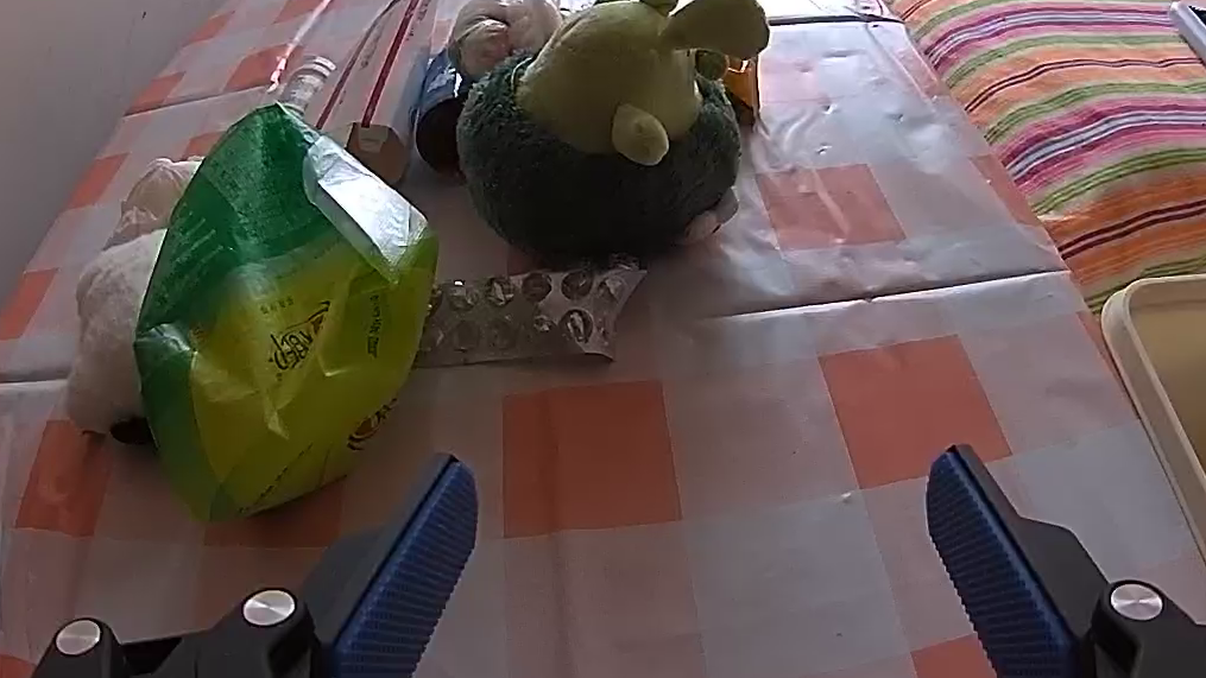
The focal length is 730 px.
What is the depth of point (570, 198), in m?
0.254
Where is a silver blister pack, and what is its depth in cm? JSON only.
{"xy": [525, 310], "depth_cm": 25.6}
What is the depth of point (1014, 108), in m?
0.413
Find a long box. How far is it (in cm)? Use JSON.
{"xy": [389, 55], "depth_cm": 33.3}
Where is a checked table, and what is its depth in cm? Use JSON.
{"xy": [703, 411], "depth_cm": 24.5}
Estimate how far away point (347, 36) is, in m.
0.470
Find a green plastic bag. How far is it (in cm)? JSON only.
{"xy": [276, 316], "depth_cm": 20.1}
